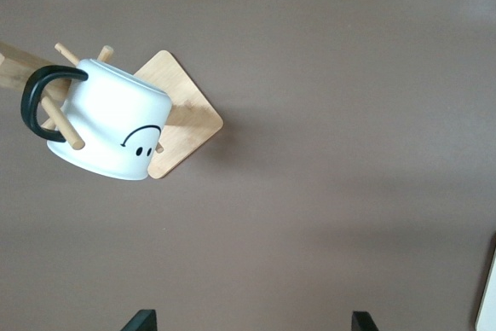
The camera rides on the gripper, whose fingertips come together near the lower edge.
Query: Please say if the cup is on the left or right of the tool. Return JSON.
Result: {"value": "left"}
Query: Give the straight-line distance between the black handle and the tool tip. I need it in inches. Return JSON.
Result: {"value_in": 10.2}
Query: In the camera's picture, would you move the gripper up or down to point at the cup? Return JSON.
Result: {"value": "up"}
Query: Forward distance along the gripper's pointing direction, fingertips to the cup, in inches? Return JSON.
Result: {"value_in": 5.5}
